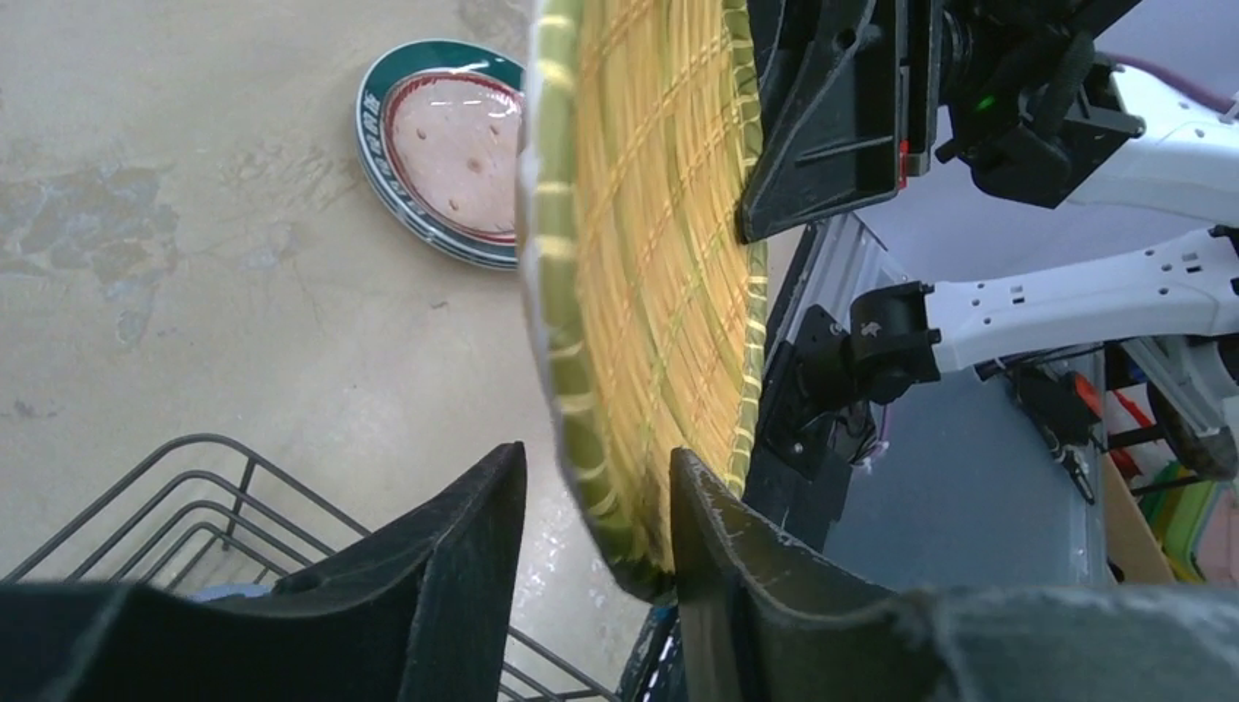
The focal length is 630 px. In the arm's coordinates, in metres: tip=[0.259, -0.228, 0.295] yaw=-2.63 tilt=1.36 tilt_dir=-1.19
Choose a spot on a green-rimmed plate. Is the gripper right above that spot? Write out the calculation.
Green-rimmed plate: at (440, 88)
Going straight down, the gripper lands at: (596, 458)
Offset right in the picture ≈ -0.019 m
Offset up in the picture ≈ 0.369 m
Picture right, in the arm's axes = (cos(yaw), sin(yaw)) = (cos(-2.63), sin(-2.63)) = (-0.872, -0.490)
Picture up, in the arm's axes = (-sin(yaw), cos(yaw)) = (0.490, -0.872)
Move = offset right × picture right + offset up × picture up = -0.019 × (-0.872, -0.490) + 0.369 × (0.490, -0.872) = (0.197, -0.312) m
New position = tip + move = (0.259, -0.228) + (0.197, -0.312) = (0.456, -0.540) m
Length of the move = √(0.197² + (-0.312)²) = 0.369 m
Lined up (within 0.02 m)? 0.369 ≥ 0.02, so no
